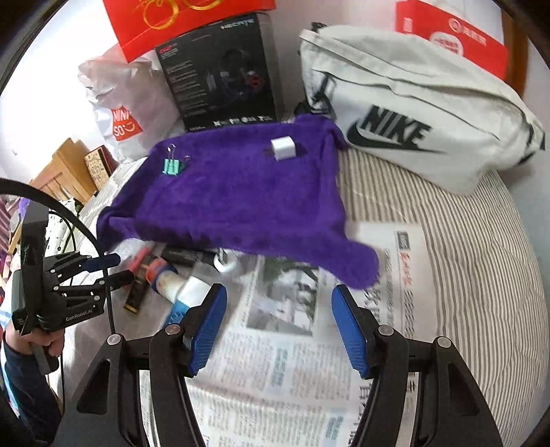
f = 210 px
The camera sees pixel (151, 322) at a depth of 188 mm.
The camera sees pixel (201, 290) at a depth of 174 mm.
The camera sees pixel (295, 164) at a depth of 286 mm.
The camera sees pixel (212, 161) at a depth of 326 mm.
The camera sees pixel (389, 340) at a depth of 66 mm.
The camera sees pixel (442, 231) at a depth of 198 mm.
